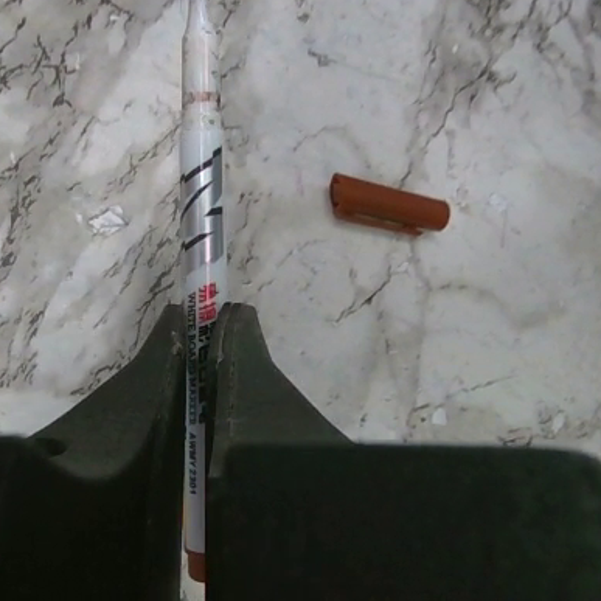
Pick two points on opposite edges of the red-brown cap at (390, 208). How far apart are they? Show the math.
True size ~ 4.3 cm
Endpoints: (329, 193), (447, 223)
Size in the image = sqrt((447 - 329)**2 + (223 - 193)**2) = 122 px
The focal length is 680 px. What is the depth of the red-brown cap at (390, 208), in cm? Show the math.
Depth = focal length * true size / size in the image = 680 * 4.3 / 122 = 24.0 cm
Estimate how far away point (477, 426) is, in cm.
22.1
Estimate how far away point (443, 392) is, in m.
0.221
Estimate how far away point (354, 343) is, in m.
0.218
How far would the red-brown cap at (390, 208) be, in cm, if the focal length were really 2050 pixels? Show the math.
Depth = focal length * true size / size in the image = 2050 * 4.3 / 122 = 72.3 cm
